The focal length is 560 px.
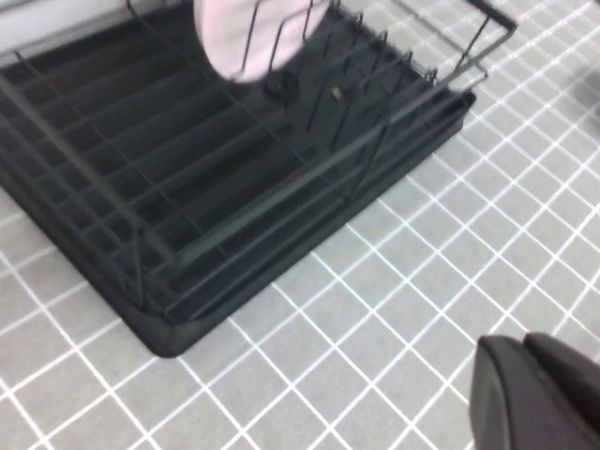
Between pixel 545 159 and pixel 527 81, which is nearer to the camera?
pixel 545 159

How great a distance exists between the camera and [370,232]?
0.50 m

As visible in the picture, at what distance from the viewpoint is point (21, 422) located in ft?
1.15

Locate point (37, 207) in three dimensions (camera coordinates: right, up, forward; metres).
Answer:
(-0.188, 0.018, 0.416)

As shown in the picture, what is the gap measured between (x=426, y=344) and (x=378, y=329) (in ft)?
0.13

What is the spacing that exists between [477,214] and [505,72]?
0.24 metres

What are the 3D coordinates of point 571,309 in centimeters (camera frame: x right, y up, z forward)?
(24.1, -6.8, 50.1)

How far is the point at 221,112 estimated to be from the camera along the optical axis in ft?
1.74

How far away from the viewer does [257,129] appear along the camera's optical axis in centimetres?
52.9

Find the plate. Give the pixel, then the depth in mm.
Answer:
(252, 33), 522 mm

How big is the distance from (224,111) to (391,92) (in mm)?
188

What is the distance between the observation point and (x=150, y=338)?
15.15 inches

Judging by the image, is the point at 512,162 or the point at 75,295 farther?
the point at 512,162

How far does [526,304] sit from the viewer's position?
493mm

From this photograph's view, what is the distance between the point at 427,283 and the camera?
1.580 ft

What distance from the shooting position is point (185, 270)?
42.0cm

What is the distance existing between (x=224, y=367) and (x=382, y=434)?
11.9 cm

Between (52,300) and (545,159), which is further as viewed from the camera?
(545,159)
